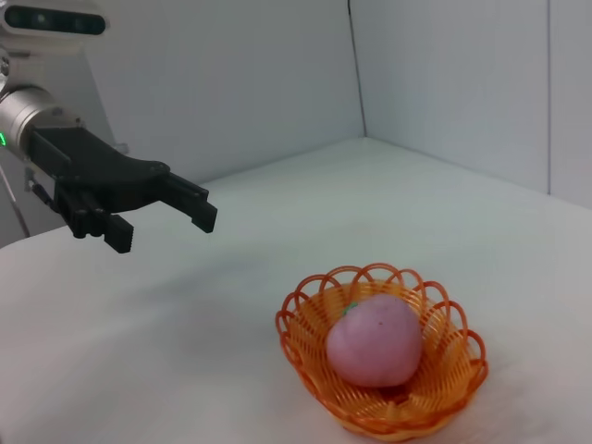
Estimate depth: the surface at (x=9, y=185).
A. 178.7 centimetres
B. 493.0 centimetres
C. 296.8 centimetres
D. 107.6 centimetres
D
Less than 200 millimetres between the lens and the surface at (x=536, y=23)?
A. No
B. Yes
A
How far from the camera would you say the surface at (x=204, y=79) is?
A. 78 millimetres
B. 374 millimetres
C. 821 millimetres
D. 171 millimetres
C
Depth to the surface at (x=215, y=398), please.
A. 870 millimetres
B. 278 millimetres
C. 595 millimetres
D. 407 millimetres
D
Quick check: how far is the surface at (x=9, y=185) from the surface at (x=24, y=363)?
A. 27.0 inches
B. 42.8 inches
A
